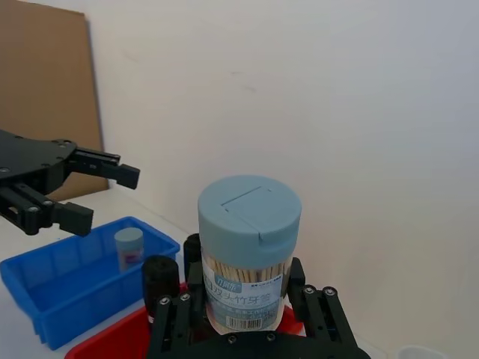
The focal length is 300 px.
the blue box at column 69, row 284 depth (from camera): 53.6 centimeters
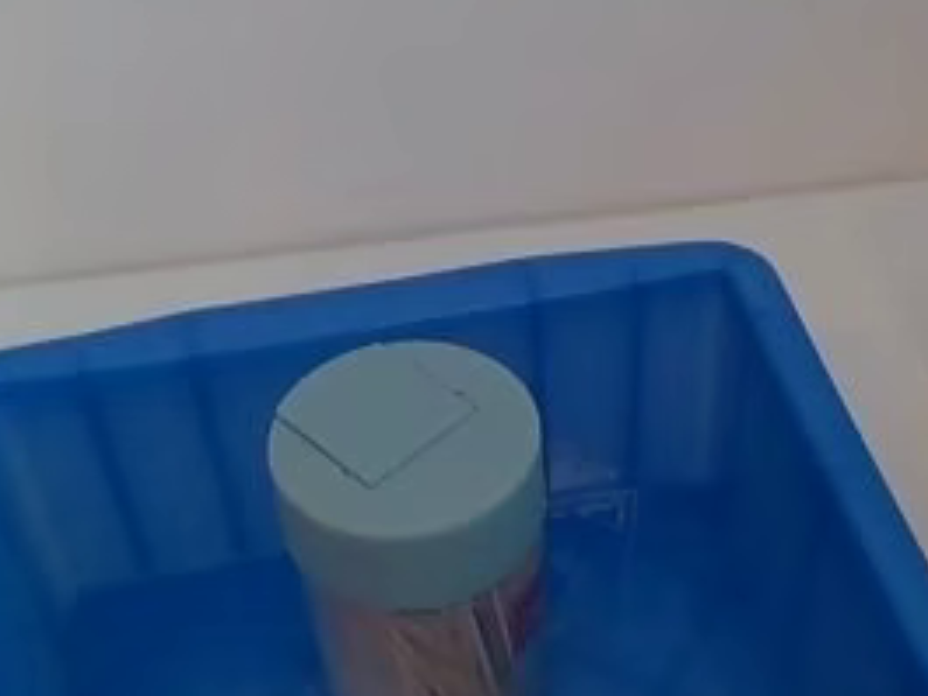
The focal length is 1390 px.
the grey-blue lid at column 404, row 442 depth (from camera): 24.5 centimeters
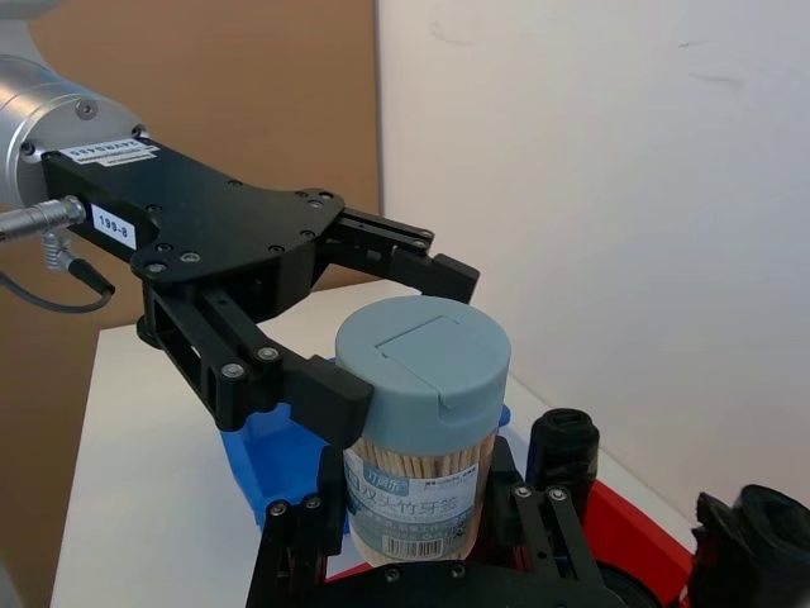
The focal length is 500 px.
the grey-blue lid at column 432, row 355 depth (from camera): 12.7 centimeters
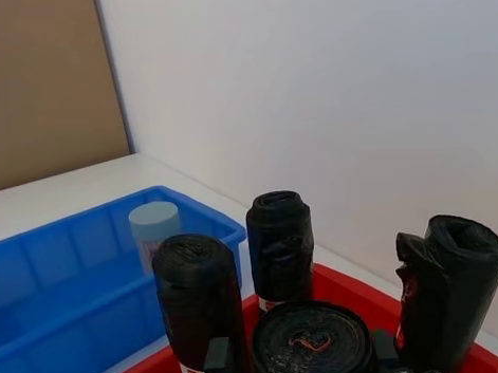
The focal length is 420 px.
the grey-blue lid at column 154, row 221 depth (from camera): 41.7 centimeters
